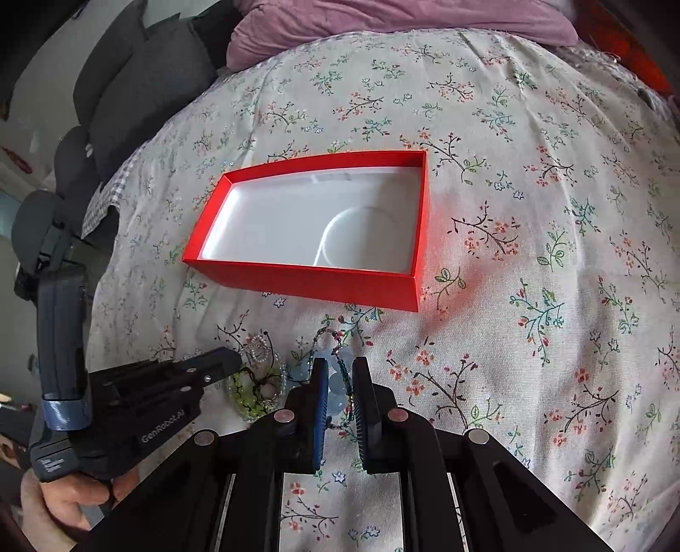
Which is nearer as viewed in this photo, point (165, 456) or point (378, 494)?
point (378, 494)

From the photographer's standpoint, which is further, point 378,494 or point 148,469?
point 148,469

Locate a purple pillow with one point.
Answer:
[382, 21]

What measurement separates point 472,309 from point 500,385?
0.170 feet

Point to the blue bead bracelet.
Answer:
[335, 382]

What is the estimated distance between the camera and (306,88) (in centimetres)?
26.5

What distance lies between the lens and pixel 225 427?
0.606 feet

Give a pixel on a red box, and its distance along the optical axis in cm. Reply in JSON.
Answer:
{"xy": [306, 280], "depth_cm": 15.7}

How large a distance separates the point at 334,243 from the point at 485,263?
105mm

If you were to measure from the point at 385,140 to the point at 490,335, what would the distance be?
197 millimetres

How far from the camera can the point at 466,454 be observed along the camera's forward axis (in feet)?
0.197

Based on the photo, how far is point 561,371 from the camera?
0.395 feet

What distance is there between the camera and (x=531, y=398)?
0.123 metres

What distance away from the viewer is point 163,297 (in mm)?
255

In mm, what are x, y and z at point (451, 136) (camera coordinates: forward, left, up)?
(196, -104, 153)

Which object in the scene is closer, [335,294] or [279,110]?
[335,294]

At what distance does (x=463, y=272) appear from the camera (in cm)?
16.6

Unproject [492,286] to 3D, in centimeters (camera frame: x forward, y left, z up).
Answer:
(15.2, -9.9, 0.8)

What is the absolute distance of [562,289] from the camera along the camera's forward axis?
13.4cm

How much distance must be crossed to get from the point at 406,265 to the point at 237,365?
0.482 feet
